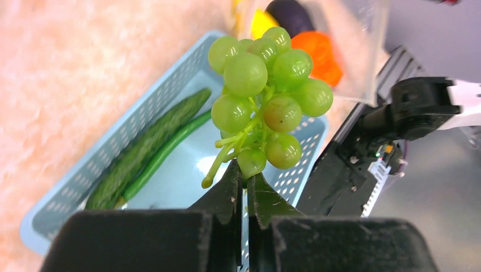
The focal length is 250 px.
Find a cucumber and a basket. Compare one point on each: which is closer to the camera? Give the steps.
Cucumber: pixel (137, 154), depth ~ 28.8 cm
Basket: pixel (79, 181), depth ~ 23.2 cm
Compare the depths: 23.2 < 28.8
Answer: basket
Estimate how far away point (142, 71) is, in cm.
35.4
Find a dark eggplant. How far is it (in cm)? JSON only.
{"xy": [287, 11], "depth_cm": 36.6}
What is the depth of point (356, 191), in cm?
42.7
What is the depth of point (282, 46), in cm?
13.1
